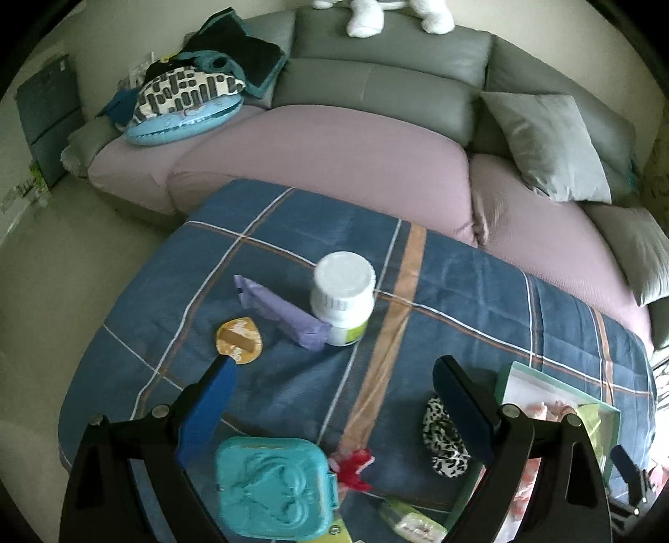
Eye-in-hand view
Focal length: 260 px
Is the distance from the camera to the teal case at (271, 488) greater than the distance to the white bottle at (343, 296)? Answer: No.
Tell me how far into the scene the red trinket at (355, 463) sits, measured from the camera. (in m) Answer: 0.184
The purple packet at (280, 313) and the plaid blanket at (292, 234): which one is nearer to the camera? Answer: purple packet
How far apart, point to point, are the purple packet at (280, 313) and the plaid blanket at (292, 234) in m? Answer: 0.157
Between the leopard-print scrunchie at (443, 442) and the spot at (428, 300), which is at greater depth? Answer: spot at (428, 300)
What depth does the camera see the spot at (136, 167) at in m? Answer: 0.589
